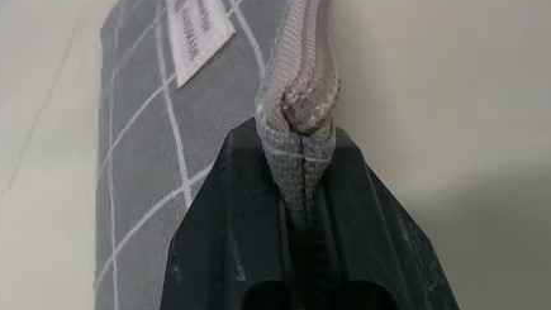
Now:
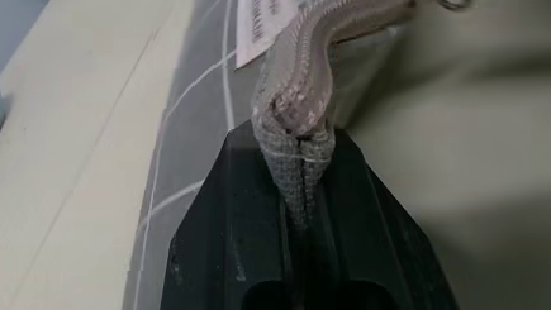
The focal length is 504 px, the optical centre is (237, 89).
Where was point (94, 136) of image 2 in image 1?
[30, 125]
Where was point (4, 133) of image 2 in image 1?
out of view
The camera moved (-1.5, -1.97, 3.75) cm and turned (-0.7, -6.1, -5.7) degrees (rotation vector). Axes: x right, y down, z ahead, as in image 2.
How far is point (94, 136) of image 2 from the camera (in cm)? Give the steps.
Same point in image 1: (30, 125)
Lens distortion: small
Without the rotation = (30, 125) rotated by (0.7, 6.1, 5.7) degrees = (88, 100)
Disparity in y = 100 − 136 = -36 px
Pixels from centre = 100 − 89 = 11 px
Depth = (focal length × move down − pixels from centre × move ahead) ÷ disparity = (504 × (-1.97) − 11 × 3.75) ÷ (-36) = (-992.88 − 41.25) ÷ (-36) = -1034.13 ÷ (-36) = 28.7 cm
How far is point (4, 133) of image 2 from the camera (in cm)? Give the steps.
Same point in image 1: out of view, so can't triangulate
Estimated depth ≈ 43.6 cm
